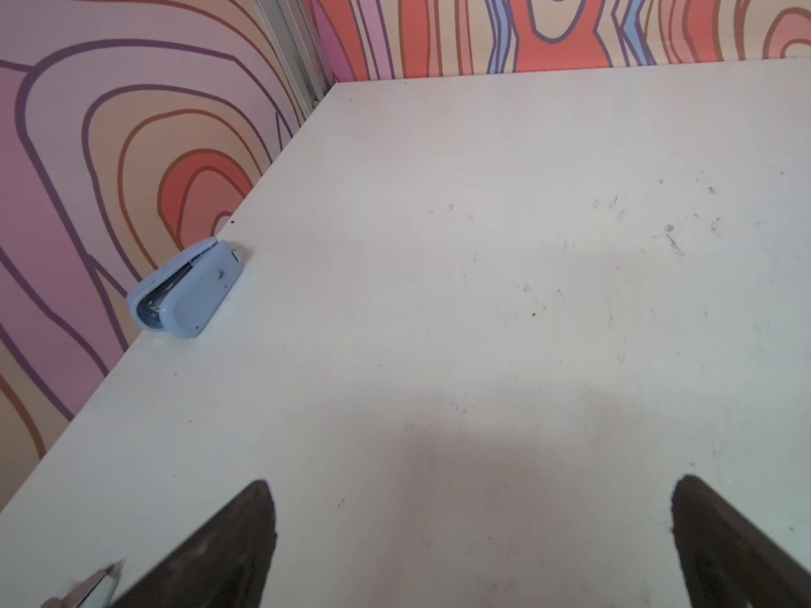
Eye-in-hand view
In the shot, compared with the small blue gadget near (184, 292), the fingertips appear lower.
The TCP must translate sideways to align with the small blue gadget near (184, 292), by 15.5 cm to the left.
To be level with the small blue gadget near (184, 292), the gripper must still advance 13.1 cm.
